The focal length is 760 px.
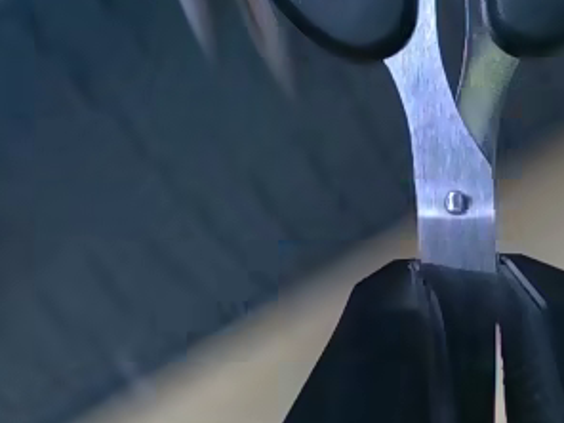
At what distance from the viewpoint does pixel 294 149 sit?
0.959ft

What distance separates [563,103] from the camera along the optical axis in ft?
0.994

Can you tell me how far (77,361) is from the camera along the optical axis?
0.338m

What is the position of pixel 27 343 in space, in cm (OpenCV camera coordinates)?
(-10.3, 5.5, 32.7)

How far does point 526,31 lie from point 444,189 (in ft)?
0.073

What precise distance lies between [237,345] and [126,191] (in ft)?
0.311

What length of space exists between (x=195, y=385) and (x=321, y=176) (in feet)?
0.374

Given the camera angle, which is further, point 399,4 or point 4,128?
point 4,128

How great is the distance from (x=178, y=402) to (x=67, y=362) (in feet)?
0.163

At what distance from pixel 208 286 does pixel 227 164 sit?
6.2 cm

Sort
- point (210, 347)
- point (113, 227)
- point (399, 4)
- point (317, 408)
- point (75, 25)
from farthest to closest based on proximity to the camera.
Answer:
point (210, 347), point (113, 227), point (75, 25), point (399, 4), point (317, 408)

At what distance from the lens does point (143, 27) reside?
0.250 metres

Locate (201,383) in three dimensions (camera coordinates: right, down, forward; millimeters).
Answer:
(-35, 77, 342)

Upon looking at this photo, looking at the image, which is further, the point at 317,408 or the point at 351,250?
the point at 351,250

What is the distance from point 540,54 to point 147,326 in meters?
0.271

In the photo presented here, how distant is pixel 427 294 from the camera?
0.084m

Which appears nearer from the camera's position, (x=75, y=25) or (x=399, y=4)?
(x=399, y=4)

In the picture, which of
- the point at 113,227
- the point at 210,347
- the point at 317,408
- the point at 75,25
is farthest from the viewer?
the point at 210,347

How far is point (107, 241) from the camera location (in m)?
0.303

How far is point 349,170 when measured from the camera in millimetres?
304

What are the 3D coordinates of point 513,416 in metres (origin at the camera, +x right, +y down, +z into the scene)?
(0.026, 0.023, 0.081)

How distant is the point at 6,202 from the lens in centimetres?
28.3

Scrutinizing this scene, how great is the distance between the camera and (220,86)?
0.883 feet
